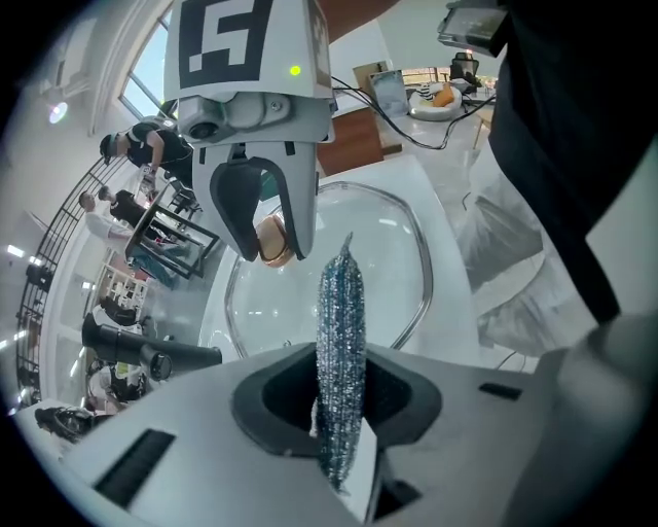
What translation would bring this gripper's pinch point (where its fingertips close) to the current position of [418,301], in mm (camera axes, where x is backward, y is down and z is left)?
(-28, -16, -78)

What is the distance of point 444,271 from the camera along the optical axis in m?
0.136

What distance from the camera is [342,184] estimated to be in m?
0.269

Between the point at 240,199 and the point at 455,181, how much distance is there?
162.5 centimetres

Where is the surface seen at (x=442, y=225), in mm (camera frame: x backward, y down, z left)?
(-155, -43, -130)

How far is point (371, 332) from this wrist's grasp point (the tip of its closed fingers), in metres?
0.050

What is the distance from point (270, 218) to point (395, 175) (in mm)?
204

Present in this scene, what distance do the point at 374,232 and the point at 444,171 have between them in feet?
5.223

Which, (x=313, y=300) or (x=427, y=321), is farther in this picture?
(x=313, y=300)

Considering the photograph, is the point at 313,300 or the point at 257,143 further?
the point at 313,300

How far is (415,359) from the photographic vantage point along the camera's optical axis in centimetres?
6.8

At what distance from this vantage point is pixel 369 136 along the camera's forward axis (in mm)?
742

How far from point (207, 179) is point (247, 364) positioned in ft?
0.427

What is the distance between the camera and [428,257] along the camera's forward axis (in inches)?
5.69

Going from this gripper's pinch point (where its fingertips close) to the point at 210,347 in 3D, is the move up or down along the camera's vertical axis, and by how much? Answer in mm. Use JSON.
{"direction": "down", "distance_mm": 94}

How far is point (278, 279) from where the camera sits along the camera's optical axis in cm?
22.1

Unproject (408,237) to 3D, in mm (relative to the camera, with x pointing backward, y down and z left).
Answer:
(-171, -31, -92)

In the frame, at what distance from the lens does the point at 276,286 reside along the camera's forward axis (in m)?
0.216

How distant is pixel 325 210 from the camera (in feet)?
0.830

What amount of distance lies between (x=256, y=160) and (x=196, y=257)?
7.048 feet

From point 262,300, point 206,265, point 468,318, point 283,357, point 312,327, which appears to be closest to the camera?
point 283,357

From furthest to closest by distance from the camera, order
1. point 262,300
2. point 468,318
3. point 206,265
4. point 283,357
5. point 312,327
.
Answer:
1. point 206,265
2. point 262,300
3. point 312,327
4. point 468,318
5. point 283,357

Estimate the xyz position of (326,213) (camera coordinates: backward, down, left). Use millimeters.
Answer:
(-248, -82, 8)

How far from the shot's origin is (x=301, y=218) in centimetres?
11.6

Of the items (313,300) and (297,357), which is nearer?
(297,357)

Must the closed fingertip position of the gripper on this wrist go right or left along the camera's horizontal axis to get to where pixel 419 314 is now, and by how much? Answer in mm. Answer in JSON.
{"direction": "right", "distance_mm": 76}

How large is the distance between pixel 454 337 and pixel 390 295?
0.074 meters
